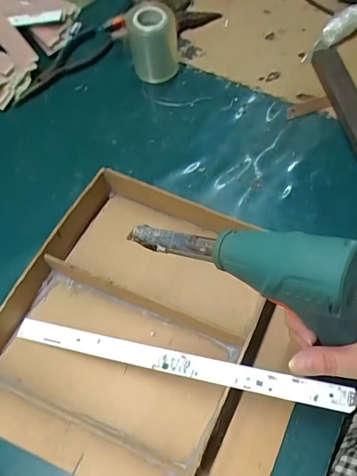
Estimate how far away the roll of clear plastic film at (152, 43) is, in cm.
47.8
